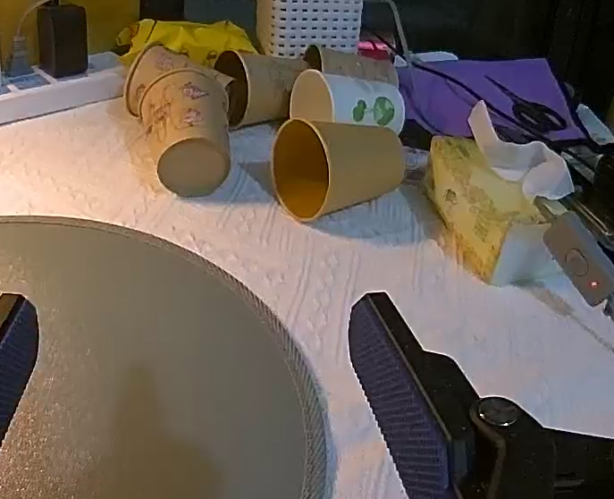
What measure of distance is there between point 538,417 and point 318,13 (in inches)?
16.42

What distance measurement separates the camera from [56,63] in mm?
470

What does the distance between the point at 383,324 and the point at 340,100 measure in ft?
1.129

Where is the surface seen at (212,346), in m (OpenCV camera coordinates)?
(-0.047, 0.051, 0.281)

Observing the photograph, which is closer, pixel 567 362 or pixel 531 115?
pixel 567 362

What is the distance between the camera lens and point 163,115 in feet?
1.253

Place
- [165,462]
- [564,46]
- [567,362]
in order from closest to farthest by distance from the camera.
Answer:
1. [165,462]
2. [567,362]
3. [564,46]

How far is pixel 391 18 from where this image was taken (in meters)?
0.538

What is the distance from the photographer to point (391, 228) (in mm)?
395

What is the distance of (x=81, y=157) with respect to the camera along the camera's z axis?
42.0cm

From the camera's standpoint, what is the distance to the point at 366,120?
1.454ft

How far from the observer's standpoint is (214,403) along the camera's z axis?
0.828 feet

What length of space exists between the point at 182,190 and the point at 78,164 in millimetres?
98

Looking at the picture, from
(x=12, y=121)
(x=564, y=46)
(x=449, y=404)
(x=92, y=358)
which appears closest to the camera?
(x=449, y=404)

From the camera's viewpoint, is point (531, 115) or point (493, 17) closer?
point (531, 115)

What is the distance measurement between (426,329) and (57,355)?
201 millimetres

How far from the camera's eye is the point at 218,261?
34.1 centimetres

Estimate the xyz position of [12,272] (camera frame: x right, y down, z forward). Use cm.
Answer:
(-17.2, 1.8, 29.4)

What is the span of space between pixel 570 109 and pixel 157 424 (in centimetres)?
50.5

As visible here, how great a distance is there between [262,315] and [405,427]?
215mm

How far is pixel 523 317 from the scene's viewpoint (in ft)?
1.084

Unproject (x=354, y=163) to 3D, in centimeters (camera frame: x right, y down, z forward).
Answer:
(3.2, -5.6, 36.5)
